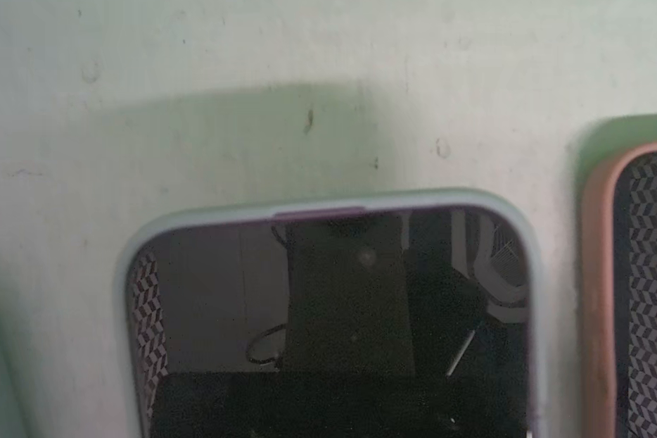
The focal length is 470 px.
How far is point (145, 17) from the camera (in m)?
0.113
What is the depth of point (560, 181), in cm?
12.4
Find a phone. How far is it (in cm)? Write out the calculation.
Pixel: (335, 384)
Edge pixels: (132, 434), (541, 415)
Size in pixels = √((541 − 132)² + (434 − 415)²) = 409 px
Real size ≈ 7.2 cm
Distance from the camera = focal length × real size ÷ size in pixels = 470 × 7.2 ÷ 409 = 8.3 cm
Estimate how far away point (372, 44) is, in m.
0.117
